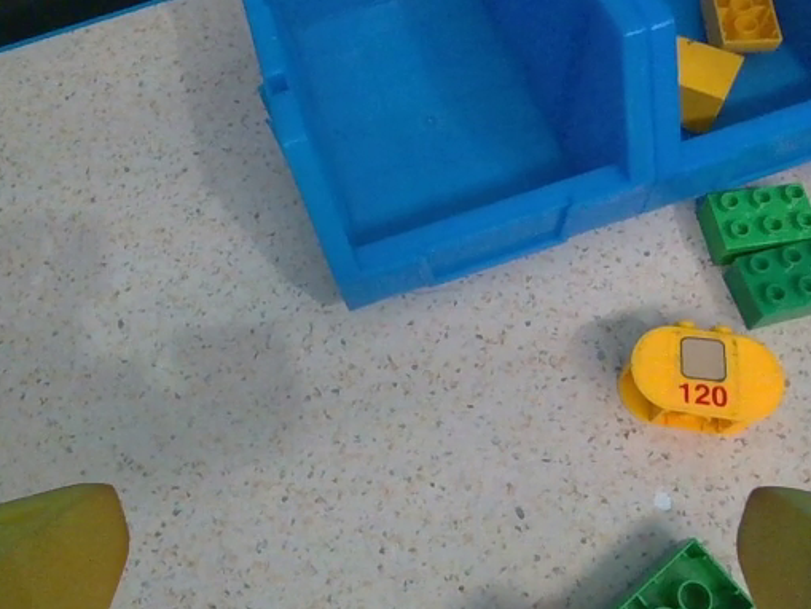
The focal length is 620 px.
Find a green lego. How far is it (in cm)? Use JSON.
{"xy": [749, 220], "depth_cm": 30.7}
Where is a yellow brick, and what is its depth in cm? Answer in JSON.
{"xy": [708, 69], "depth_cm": 32.7}
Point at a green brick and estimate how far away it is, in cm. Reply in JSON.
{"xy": [803, 278], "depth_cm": 28.7}
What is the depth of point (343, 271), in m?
0.273
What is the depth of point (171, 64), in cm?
41.8
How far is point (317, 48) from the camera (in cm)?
40.4
